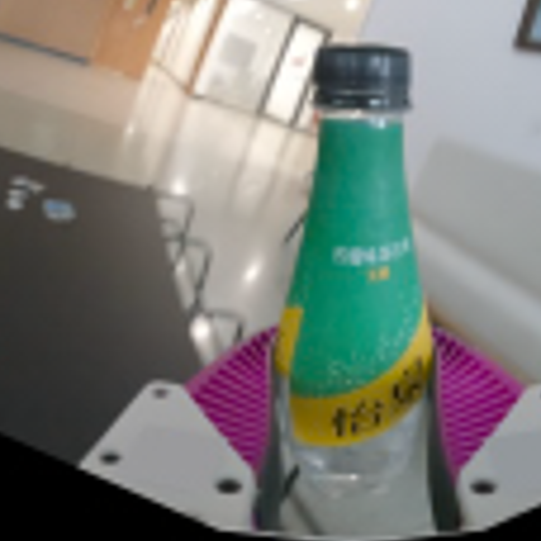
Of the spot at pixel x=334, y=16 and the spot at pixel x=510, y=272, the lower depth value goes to the spot at pixel x=510, y=272.
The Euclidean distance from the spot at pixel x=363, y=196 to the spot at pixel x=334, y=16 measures 7.51 m.
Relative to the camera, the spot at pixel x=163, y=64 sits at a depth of 6.38 m.
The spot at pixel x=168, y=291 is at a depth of 0.58 m.
